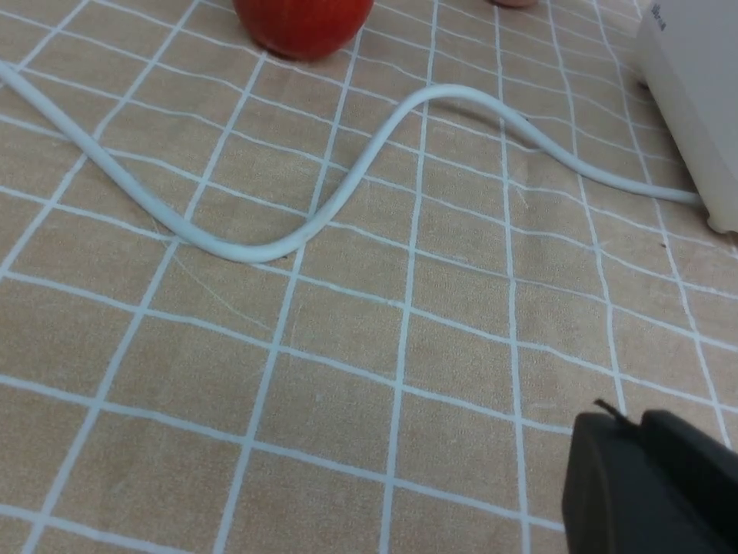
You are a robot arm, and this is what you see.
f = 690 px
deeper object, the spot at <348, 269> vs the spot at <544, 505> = The spot at <348, 269>.
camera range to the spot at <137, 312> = 21.9 cm.
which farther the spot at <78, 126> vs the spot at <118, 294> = The spot at <78, 126>.
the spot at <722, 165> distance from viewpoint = 39.1 cm.
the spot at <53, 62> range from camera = 28.4 cm.
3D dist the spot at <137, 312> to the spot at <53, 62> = 13.1 cm.
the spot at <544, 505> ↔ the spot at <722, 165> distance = 25.2 cm.
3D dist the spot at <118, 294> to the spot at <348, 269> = 8.9 cm.
